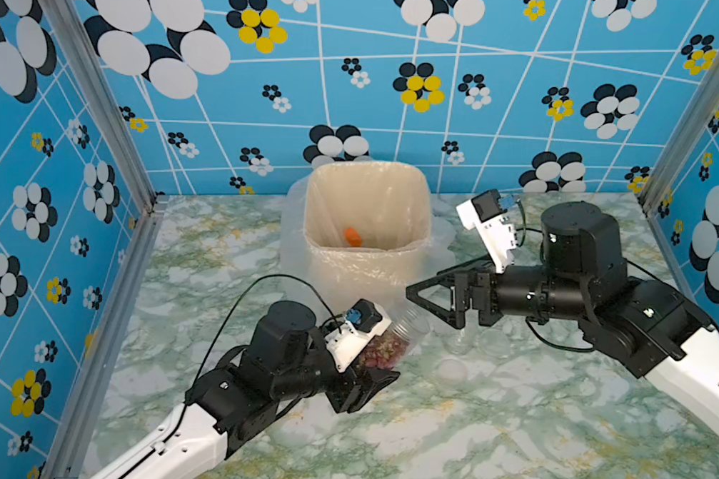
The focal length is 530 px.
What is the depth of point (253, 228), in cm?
117.5
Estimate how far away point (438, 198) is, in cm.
123.7
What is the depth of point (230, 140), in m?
1.150
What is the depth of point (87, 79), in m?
0.988
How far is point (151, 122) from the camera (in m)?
1.105
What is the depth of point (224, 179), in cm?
123.4
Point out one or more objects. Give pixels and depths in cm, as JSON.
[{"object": "clear jar lid", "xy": [450, 370], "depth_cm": 96.0}]
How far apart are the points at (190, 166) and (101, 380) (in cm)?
49.8
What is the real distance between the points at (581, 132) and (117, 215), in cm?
102.1
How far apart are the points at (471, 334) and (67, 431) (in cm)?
75.6
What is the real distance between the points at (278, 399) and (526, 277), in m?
0.308
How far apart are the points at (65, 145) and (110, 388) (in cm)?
44.6
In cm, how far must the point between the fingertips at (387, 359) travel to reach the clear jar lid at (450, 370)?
24.9
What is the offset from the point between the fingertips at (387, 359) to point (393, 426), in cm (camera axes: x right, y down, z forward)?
1.6, 14.5, 14.2
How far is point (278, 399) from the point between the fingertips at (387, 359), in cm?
20.5
